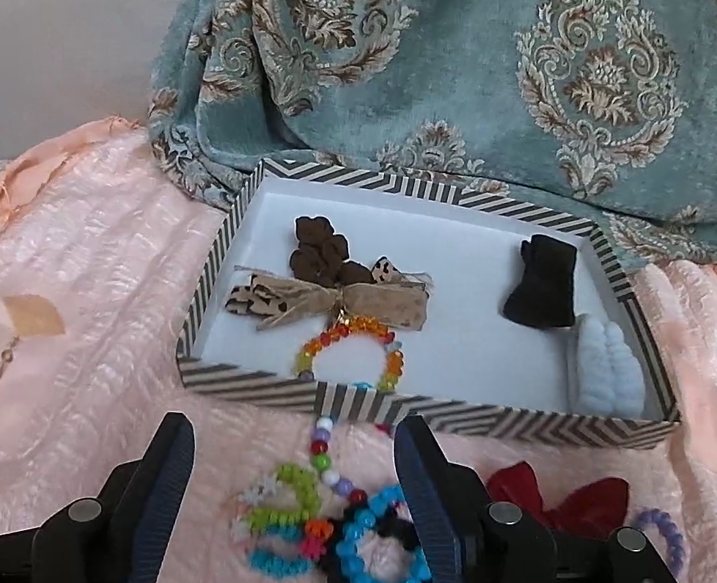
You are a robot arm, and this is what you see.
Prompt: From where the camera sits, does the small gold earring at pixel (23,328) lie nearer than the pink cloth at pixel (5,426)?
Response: no

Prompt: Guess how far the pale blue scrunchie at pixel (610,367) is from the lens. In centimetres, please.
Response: about 27.0 centimetres

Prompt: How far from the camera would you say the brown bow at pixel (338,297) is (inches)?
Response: about 11.6 inches

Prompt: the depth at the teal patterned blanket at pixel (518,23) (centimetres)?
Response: about 38.5 centimetres

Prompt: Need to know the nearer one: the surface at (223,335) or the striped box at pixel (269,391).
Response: the striped box at pixel (269,391)

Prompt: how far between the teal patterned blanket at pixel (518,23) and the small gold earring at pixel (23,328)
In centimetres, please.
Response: about 52.8 centimetres

